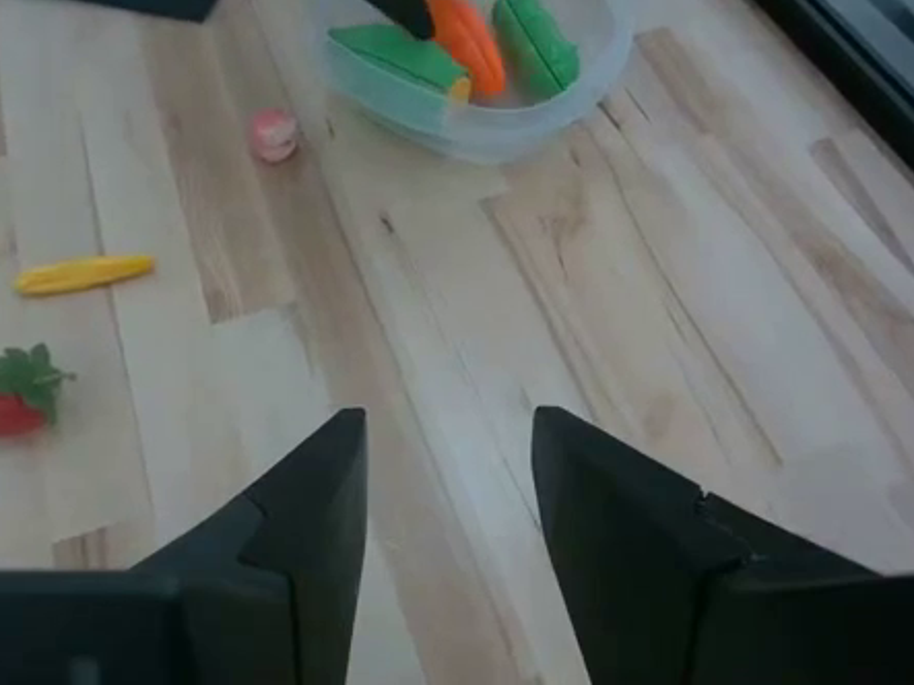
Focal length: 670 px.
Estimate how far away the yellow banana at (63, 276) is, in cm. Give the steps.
True span ~ 6.9 cm
Edges: (13, 285), (153, 262)
Span in the image = sqrt((153 - 13)**2 + (285 - 262)**2) = 142 px
Depth = focal length * true span / span in the image = 670 * 6.9 / 142 = 32.6 cm
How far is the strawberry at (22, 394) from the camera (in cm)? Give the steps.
True span ~ 3.6 cm
Edges: (22, 351), (22, 434)
Span in the image = 434 - 351 = 83 px
Depth = focal length * true span / span in the image = 670 * 3.6 / 83 = 29.1 cm
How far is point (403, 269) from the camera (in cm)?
35.0
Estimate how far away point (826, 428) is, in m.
0.31
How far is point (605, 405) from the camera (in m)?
0.32
